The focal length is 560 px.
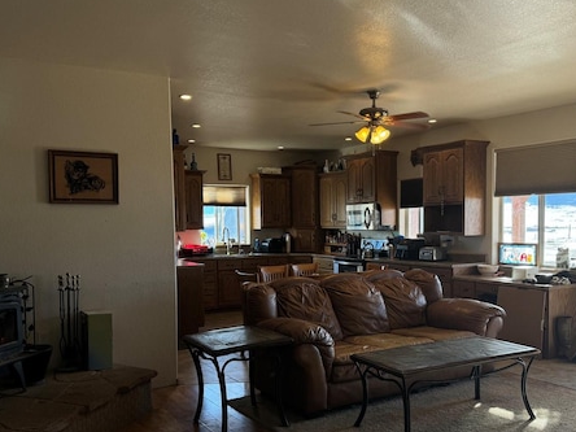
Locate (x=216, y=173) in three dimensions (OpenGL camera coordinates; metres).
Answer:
(-1.21, 0.72, -9.75)

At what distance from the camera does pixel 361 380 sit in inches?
155

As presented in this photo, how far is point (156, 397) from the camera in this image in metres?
4.61

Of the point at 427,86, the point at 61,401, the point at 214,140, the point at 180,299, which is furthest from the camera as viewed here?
the point at 214,140

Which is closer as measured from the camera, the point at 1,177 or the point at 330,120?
the point at 1,177

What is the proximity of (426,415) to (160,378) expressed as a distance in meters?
2.33

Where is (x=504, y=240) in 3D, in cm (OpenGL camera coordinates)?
(266, -30, -679)

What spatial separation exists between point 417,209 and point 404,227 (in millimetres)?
354

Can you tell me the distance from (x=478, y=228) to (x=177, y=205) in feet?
13.0

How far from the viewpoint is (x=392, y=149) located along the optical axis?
8.42 meters

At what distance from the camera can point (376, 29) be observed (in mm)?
3677

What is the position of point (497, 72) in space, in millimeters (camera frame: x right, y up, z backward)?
(1750, 1199, -4692)

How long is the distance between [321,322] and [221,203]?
5.65 meters

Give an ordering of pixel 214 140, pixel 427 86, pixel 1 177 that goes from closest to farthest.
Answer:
pixel 1 177 < pixel 427 86 < pixel 214 140

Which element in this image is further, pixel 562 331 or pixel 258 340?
pixel 562 331

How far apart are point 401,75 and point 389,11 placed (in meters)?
1.53

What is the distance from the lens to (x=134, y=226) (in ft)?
15.7

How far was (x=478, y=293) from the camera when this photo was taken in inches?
248

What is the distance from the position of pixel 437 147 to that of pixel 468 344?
379cm

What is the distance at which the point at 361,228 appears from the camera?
28.3 ft

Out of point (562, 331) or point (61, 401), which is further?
point (562, 331)

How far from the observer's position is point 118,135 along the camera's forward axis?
15.5ft

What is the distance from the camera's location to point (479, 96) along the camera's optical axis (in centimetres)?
563
